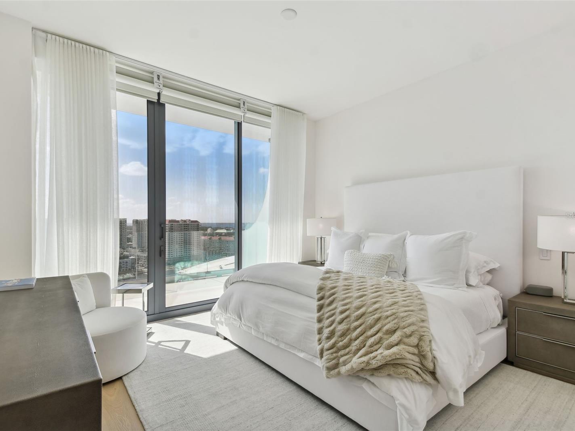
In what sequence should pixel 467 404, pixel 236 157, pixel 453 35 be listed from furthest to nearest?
pixel 236 157 > pixel 453 35 > pixel 467 404

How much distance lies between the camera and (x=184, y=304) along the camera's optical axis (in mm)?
3681

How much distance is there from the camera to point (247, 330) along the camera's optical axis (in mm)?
2482

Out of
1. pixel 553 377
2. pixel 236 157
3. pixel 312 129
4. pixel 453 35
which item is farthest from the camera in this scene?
pixel 312 129

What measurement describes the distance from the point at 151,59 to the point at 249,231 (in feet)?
7.64

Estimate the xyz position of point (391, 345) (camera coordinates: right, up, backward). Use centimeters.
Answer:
(51, -65, -152)

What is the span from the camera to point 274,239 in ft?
14.0

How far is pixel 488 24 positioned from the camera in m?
2.55

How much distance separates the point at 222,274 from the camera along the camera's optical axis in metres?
4.04

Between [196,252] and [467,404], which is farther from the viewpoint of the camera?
[196,252]

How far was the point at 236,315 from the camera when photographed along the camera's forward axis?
258 centimetres

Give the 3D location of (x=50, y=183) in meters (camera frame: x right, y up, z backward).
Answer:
(-2.04, 0.28, -2.56)

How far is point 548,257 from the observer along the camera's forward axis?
265 cm

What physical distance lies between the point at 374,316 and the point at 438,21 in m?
2.38

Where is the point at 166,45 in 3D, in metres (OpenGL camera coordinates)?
(-1.12, 1.56, -2.76)

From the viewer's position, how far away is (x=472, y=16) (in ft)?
8.01

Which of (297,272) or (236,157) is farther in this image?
(236,157)

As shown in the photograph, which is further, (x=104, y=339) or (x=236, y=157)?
(x=236, y=157)

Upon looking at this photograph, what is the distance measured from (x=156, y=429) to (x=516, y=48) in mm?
4052

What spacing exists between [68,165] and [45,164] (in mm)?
164

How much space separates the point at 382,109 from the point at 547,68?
1.61 meters

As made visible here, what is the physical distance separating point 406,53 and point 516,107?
1.11 m

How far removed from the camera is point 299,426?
5.61 feet
